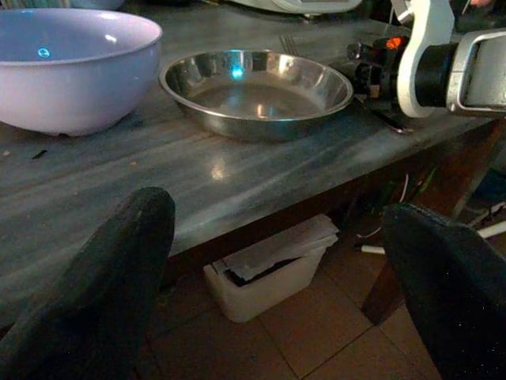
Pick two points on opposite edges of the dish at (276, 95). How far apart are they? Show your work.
True size ≈ 14.0 cm
Opposite edges: (168, 93), (352, 98)
Apparent size = sqrt((352 - 168)^2 + (98 - 93)^2) = 184 px
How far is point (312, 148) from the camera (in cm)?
23.8
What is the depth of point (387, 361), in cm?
82.6
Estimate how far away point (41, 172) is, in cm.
19.2
